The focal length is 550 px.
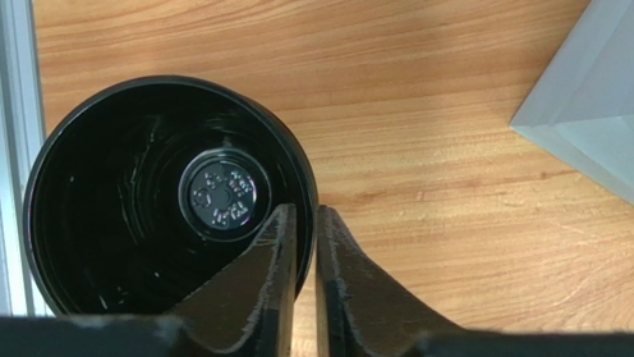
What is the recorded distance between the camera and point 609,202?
289 mm

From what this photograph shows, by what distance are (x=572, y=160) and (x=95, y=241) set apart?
0.219m

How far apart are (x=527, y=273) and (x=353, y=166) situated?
0.107 m

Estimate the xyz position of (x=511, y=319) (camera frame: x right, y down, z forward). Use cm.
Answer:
(10.3, 7.4, 29.5)

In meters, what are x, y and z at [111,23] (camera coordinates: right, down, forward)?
(-0.111, -0.084, 0.292)

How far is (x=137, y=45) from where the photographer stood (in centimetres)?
29.3

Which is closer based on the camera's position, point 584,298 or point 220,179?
point 220,179

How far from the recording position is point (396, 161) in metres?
0.292

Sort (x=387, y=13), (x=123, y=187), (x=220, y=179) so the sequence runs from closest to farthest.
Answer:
(x=123, y=187) < (x=220, y=179) < (x=387, y=13)

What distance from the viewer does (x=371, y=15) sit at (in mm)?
287

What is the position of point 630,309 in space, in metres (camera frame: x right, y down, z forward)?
(0.164, 0.068, 0.292)

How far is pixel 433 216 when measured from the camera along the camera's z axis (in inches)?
11.53

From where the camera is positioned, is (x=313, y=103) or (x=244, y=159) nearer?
(x=244, y=159)

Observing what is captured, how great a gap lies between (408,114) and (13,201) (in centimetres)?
25.5

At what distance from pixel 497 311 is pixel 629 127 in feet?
0.479

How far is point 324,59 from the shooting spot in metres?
0.289

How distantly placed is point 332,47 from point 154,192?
0.135 meters

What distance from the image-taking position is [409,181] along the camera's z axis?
11.50 inches

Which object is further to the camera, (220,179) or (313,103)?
(313,103)

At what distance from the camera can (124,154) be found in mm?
182

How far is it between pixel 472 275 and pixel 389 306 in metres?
0.225

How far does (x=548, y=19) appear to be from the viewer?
0.284 m

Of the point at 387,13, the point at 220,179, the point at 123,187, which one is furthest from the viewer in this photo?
the point at 387,13
